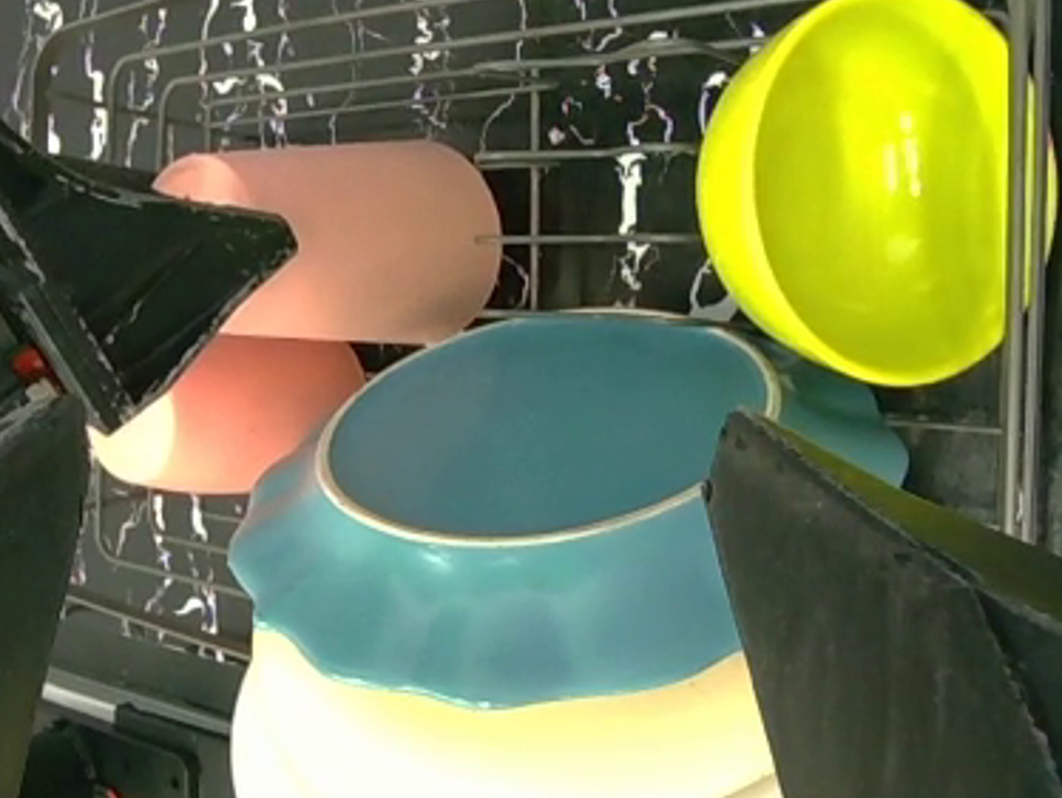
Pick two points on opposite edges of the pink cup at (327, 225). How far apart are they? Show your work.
Real size ≈ 7.2 cm
Edge pixels: (327, 146), (327, 339)
Size in pixels = 339 - 146 = 193 px
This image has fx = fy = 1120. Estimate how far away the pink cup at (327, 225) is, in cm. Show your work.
Depth = focal length × real size / size in pixels = 1120 × 7.2 / 193 = 41.8 cm
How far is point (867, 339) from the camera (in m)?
0.313
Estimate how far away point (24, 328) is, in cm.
28.8
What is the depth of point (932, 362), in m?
0.310
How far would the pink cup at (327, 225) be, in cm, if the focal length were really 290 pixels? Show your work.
Depth = focal length × real size / size in pixels = 290 × 7.2 / 193 = 10.8 cm
